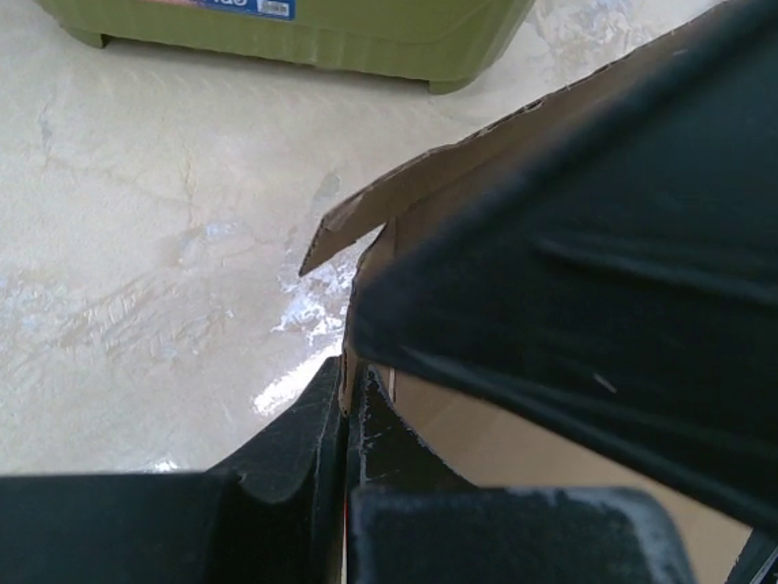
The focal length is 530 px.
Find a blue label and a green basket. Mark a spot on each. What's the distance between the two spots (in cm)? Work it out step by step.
Blue label: at (238, 0), depth ≈ 31.1 cm
Green basket: at (431, 17), depth ≈ 31.6 cm
Gap across the image ≈ 11.5 cm
Depth gap = 31.6 - 31.1 = 0.5 cm
Distance = √(gap across the image² + depth gap²) = √(11.5² + 0.5²) = 11.5 cm
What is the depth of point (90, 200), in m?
0.33
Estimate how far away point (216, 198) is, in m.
0.35
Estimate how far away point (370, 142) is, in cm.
38.1
